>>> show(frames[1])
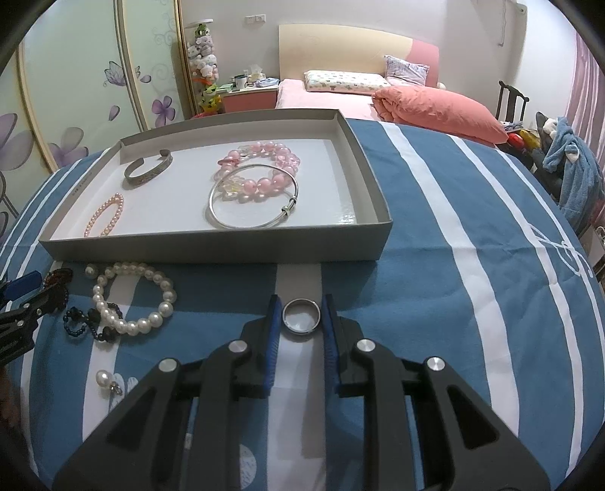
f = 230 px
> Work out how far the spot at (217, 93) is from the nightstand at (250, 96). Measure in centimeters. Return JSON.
{"answer_cm": 30.5}
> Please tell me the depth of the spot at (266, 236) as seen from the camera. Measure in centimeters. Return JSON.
{"answer_cm": 12.2}
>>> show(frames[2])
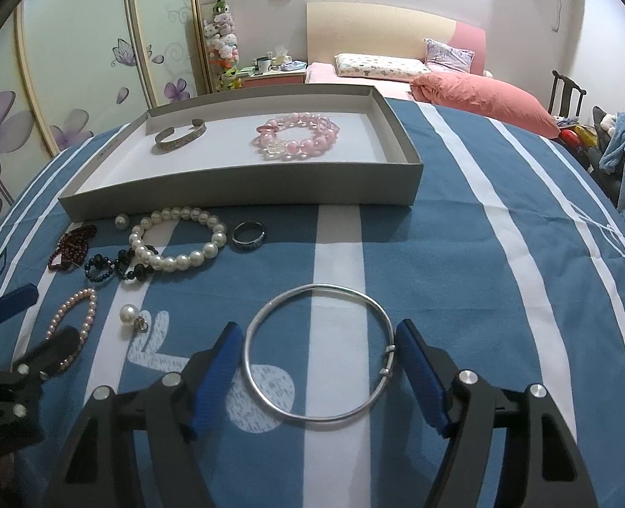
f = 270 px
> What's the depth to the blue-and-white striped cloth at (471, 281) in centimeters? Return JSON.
{"answer_cm": 13.5}
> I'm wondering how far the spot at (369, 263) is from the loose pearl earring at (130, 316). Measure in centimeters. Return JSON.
{"answer_cm": 13.9}
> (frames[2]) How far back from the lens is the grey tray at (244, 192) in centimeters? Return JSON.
{"answer_cm": 16.7}
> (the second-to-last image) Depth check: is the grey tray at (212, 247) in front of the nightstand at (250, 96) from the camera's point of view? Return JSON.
{"answer": true}
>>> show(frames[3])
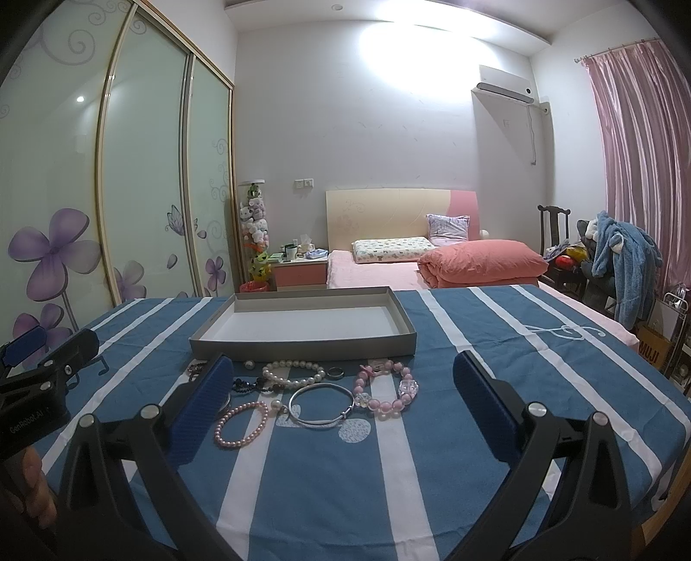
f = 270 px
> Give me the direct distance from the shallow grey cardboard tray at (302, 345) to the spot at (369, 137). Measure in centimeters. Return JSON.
{"answer_cm": 235.2}
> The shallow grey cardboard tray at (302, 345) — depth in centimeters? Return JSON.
{"answer_cm": 33.3}
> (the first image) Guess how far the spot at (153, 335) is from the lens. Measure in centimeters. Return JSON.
{"answer_cm": 11.3}
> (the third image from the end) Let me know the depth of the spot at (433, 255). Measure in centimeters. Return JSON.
{"answer_cm": 15.0}
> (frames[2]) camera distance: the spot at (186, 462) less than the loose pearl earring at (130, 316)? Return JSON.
{"answer": true}
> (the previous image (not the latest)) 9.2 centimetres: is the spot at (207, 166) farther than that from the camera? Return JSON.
{"answer": true}
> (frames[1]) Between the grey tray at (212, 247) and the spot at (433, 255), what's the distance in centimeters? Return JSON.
{"answer_cm": 14.9}
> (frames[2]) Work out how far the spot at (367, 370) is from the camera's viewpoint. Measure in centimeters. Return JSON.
{"answer_cm": 10.8}
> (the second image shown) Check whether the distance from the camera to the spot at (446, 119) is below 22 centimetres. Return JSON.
{"answer": false}
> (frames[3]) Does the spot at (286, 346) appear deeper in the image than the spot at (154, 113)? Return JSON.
{"answer": false}
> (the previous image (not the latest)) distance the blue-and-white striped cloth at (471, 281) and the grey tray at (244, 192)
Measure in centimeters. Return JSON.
{"answer_cm": 15.3}
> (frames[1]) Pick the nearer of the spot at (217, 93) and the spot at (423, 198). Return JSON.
{"answer": "spot at (423, 198)"}
